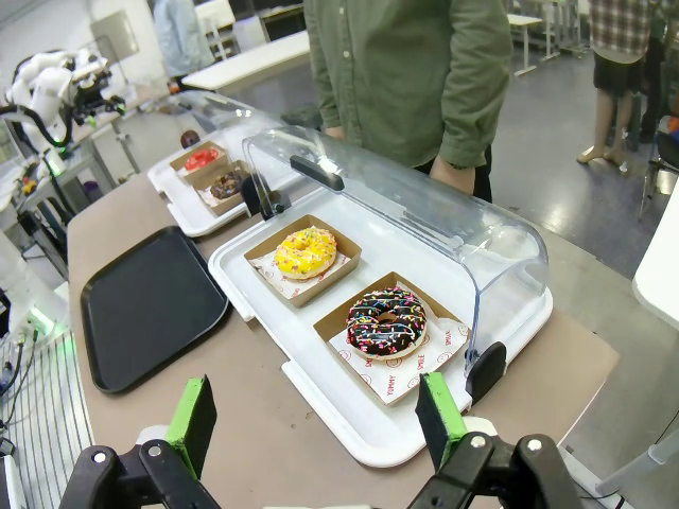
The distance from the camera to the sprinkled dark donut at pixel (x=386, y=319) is 44.5 cm.
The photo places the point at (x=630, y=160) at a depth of 194.8 cm.
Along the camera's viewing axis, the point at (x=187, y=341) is 52.9 cm out.
